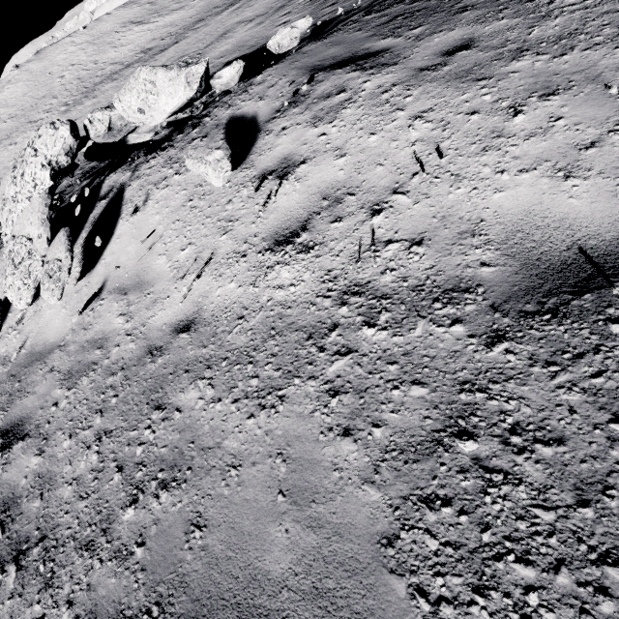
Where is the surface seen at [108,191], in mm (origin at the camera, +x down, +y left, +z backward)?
(-2150, 3642, -5617)

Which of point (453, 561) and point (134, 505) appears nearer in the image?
point (453, 561)

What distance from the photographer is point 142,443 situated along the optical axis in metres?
2.45

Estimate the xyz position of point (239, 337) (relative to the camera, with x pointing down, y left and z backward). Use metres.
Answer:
(0.24, 0.61, -2.70)

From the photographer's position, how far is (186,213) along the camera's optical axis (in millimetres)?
4086

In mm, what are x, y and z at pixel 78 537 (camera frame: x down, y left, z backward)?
(1614, 1635, -2193)

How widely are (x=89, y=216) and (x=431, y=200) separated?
5807mm

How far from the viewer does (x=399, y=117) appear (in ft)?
10.1

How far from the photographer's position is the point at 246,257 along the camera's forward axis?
125 inches

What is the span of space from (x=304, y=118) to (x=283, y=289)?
8.00 ft

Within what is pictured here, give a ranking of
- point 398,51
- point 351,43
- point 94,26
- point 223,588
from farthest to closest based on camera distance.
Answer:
1. point 94,26
2. point 351,43
3. point 398,51
4. point 223,588

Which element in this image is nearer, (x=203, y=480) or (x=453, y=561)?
(x=453, y=561)

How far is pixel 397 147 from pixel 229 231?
1.93 meters

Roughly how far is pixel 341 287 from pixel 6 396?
175 inches

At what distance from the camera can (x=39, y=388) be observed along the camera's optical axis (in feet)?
11.9

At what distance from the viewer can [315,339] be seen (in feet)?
7.62

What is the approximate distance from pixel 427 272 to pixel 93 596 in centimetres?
299

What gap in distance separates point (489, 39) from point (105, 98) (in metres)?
50.3

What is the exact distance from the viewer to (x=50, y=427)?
10.1ft

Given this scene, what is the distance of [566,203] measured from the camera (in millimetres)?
2012

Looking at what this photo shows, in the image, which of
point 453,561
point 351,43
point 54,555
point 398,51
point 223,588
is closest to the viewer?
point 453,561

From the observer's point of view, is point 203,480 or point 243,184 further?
point 243,184

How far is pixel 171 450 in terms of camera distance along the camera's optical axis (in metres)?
2.29
